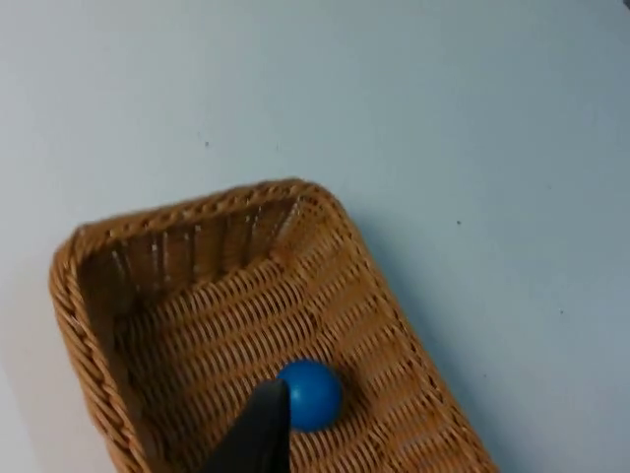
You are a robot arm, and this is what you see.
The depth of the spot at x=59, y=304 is 31.9 centimeters.
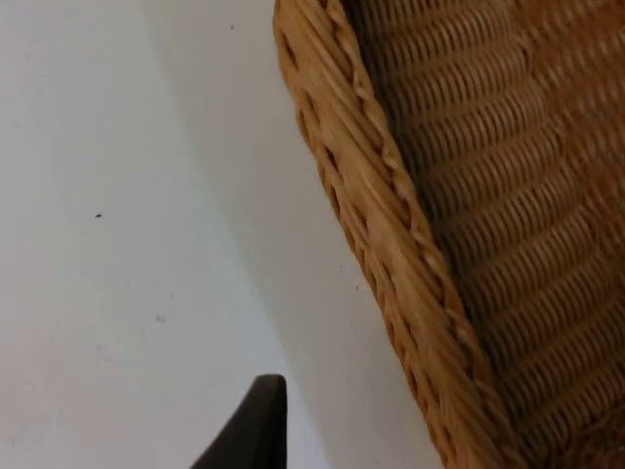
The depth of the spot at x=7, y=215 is 19.6 centimeters.
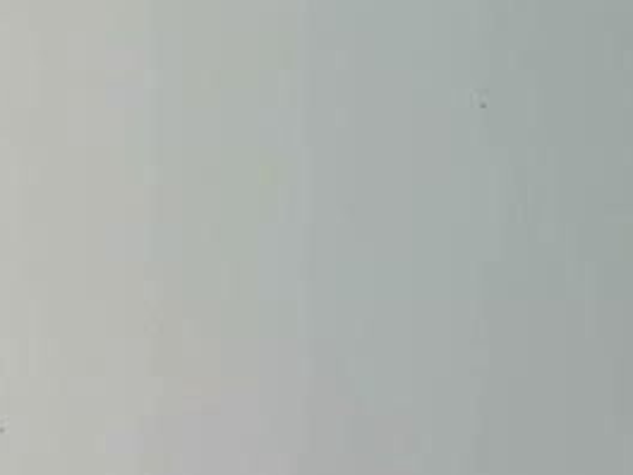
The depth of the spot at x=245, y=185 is 53.0 centimeters.
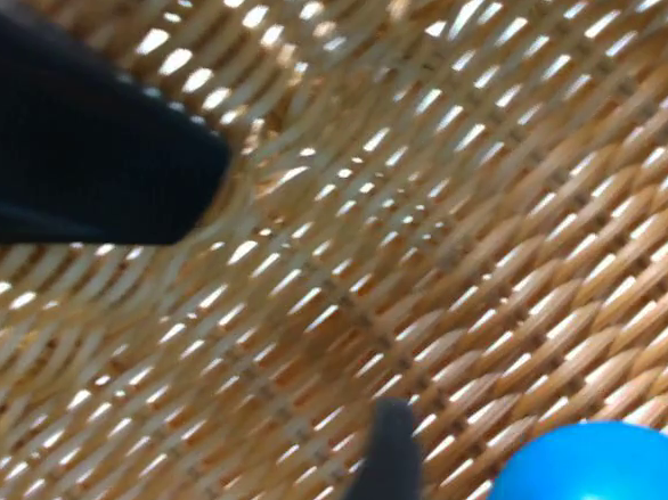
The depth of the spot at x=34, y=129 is 10.4 centimeters.
